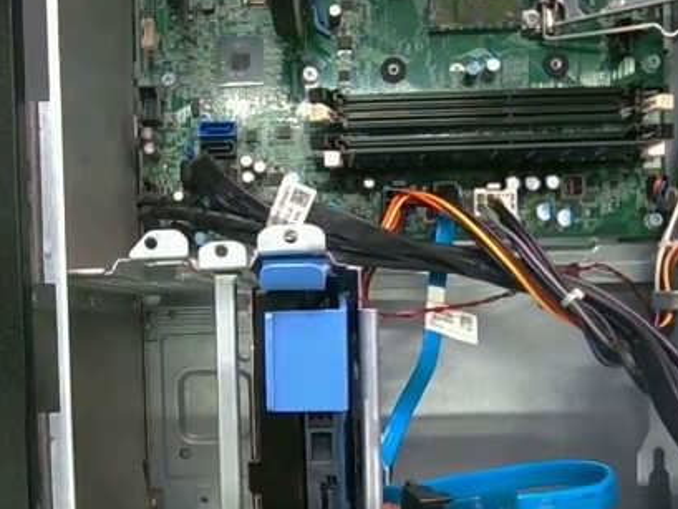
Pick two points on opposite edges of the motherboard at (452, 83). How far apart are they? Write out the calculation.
True span: about 24.4 cm
Endpoints: (138, 83), (663, 83)
Apparent span = 663 - 138 = 525 px
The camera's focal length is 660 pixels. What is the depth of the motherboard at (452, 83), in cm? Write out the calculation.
Depth = focal length * true span / apparent span = 660 * 24.4 / 525 = 30.7 cm
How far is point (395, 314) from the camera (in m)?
0.326
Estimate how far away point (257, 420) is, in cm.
17.5
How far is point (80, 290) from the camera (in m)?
0.232
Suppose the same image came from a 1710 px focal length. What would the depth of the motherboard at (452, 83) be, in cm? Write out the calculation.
Depth = focal length * true span / apparent span = 1710 * 24.4 / 525 = 79.5 cm
